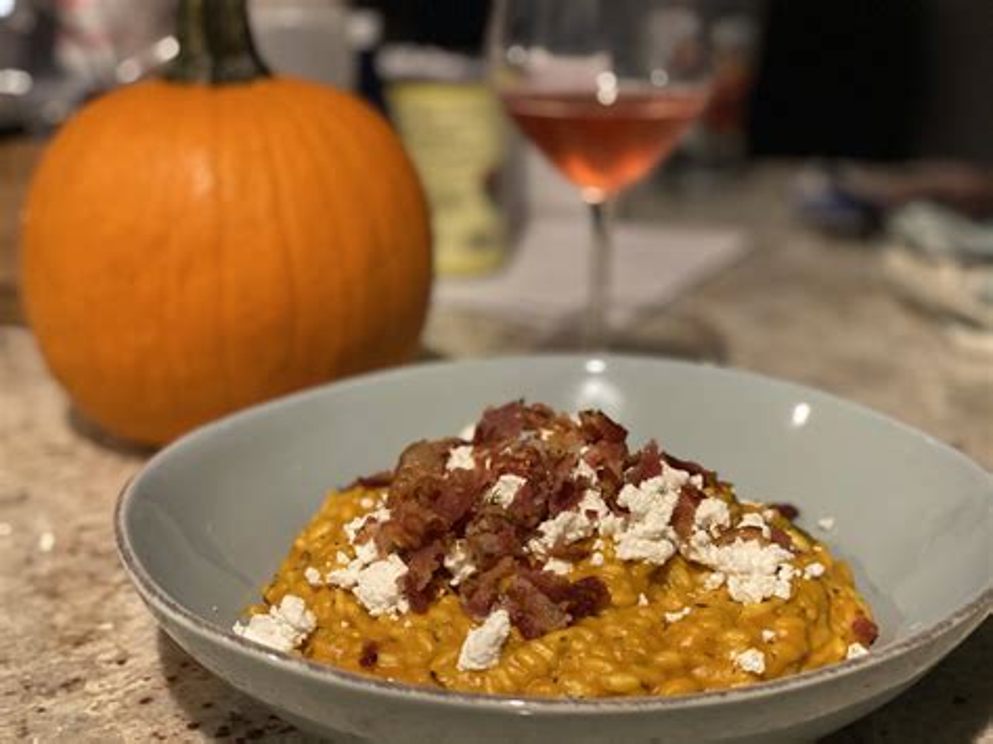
1. Depth of the crumbled bacon at pixel <516, 522> from the viewer, in m? Format: JSON
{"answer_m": 0.63}
2. Camera distance of pixel <5, 610>, in m? Format: JSON
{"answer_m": 0.71}
3. i need the depth for the wine glass stem at pixel <598, 279>
(Unit: m) Format: JSON
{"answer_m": 0.95}
4. What's the depth to the risotto at pixel <556, 573>, in m? Format: JSON
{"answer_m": 0.62}
5. What depth would a depth sensor at the camera report for the blurred jar at pixel <453, 151>, in m? Format: JSON
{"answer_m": 1.10}
6. Ranking the wine glass base and pixel <792, 413> by distance from the camera, which comes out farther? Format: JSON
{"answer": "wine glass base"}
